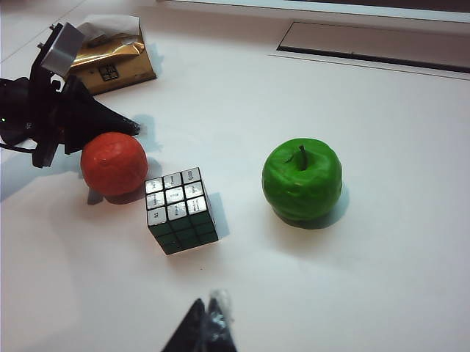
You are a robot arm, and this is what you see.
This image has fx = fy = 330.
Q: A point further along the ray from the apple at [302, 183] past the red fruit at [113, 164] lies on which side of the red fruit at [113, 164], left or right?
A: left
Q: Going to the red fruit at [113, 164] after the apple, would the gripper head right or left?
A: left
